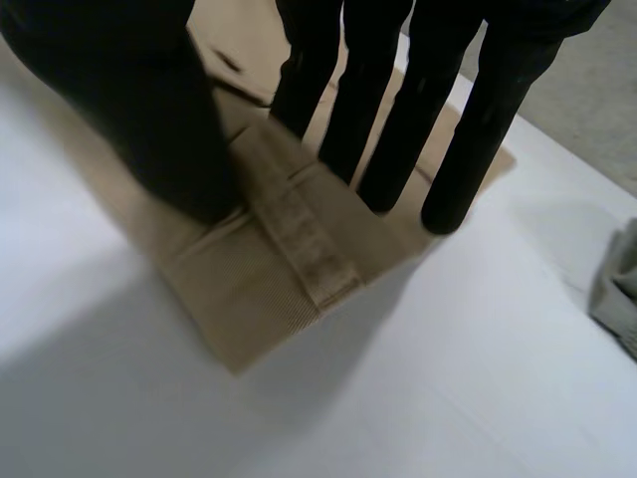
Give the depth of the spot at column 523, row 308 relative to the camera. Roughly is fine.
213 mm

Need depth of the spot at column 459, row 462 from the camera. Roughly is fine.
132 mm

Tell me the distance from the viewpoint to the spot at column 15, row 202. Roughly is fine.
128 mm

please estimate depth for the spot at column 223, row 398
Roughly is fine.
114 mm

How far does the camera sit from the spot at column 124, row 289? Roughly is fine.
123 mm

